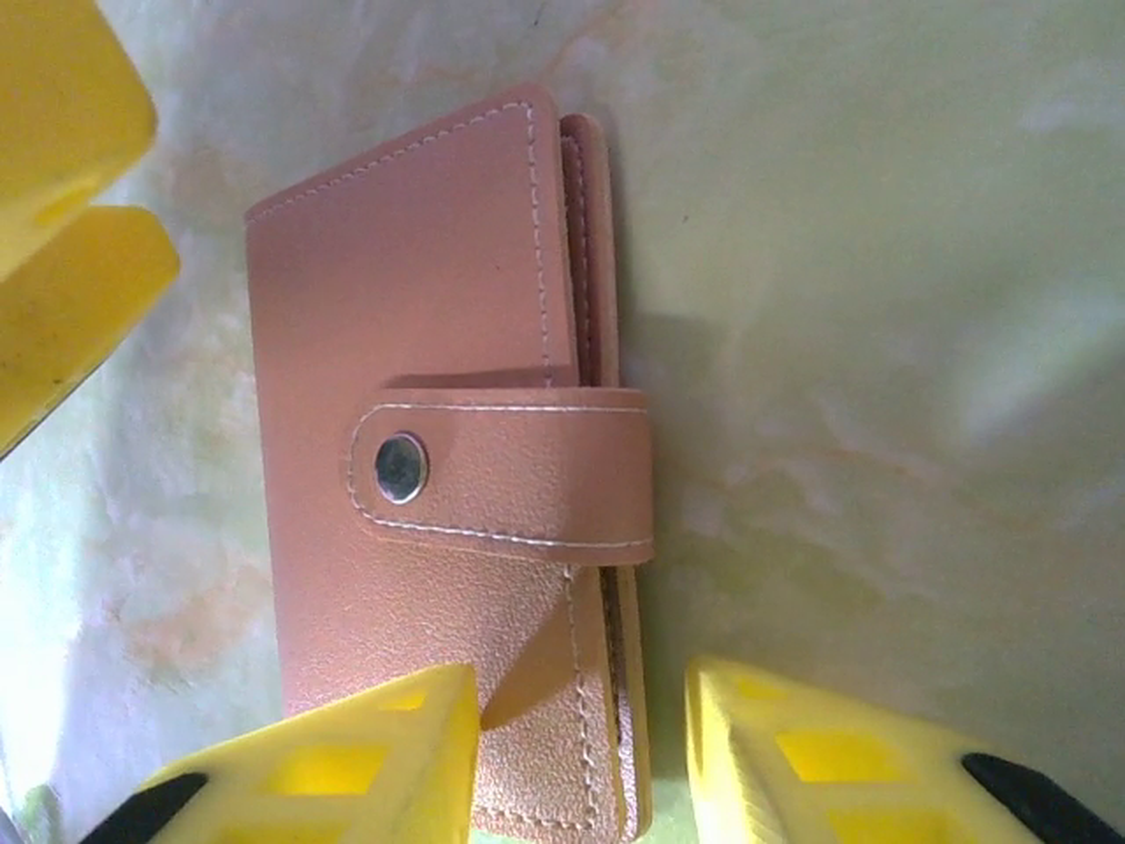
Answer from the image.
Find the true width of the pale closure strap.
=> About 2.1 cm
Guess how far the wallet is from the lens.
=> About 9.1 cm
Guess how far the pale closure strap is from the lens.
=> About 8.5 cm
